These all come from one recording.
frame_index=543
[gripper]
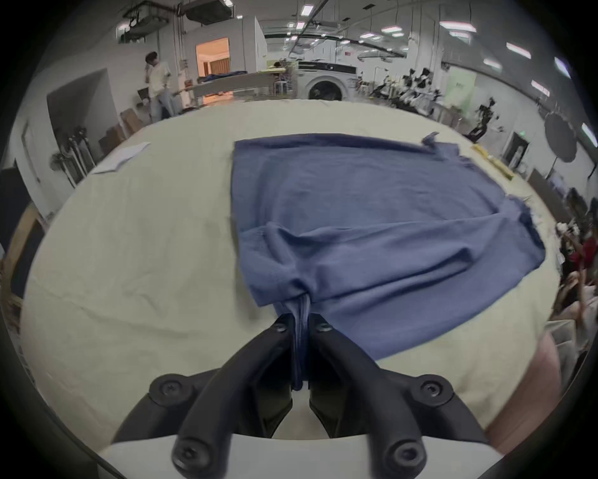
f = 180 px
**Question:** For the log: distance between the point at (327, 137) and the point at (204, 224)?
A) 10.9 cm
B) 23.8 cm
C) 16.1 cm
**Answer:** B) 23.8 cm

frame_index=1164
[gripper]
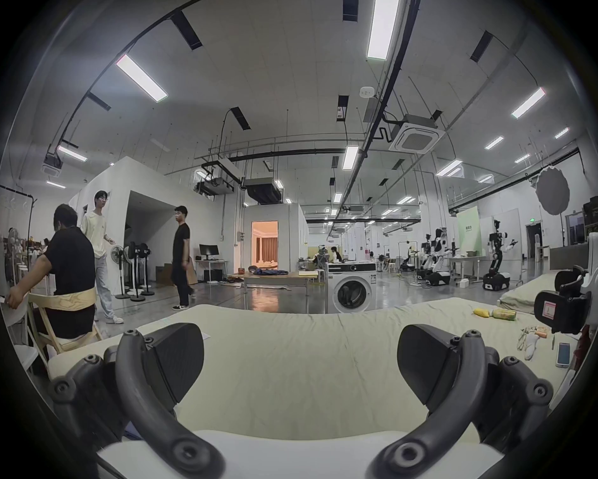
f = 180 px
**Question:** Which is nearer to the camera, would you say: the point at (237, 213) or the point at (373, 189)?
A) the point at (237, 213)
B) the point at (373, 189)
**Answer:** A) the point at (237, 213)

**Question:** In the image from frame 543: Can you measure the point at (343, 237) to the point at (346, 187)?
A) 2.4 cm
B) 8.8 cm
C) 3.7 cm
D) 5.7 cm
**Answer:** B) 8.8 cm

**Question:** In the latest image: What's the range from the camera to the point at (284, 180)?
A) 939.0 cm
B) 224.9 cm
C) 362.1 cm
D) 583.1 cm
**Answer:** A) 939.0 cm

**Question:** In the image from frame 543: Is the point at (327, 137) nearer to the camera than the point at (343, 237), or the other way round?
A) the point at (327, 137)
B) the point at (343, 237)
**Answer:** B) the point at (343, 237)

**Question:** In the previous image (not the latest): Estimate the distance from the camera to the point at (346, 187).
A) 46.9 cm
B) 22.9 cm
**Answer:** B) 22.9 cm

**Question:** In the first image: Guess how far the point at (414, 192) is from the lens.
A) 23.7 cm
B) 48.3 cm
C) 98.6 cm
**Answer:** A) 23.7 cm

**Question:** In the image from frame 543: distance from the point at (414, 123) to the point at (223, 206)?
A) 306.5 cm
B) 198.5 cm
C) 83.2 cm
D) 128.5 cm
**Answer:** C) 83.2 cm

